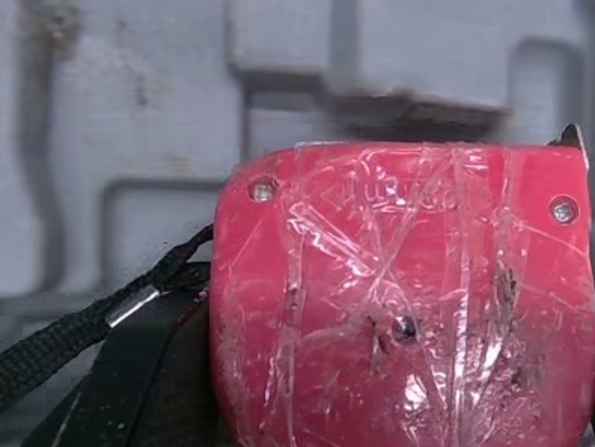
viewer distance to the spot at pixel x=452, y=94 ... 0.100 meters.
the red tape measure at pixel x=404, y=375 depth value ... 0.076 meters.
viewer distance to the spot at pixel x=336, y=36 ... 0.099 meters.
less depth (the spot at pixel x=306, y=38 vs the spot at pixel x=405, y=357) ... The spot at pixel x=405, y=357.
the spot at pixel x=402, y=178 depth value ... 0.085 meters.
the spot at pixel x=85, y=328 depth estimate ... 0.091 meters.
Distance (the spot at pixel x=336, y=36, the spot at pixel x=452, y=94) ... 0.022 meters.
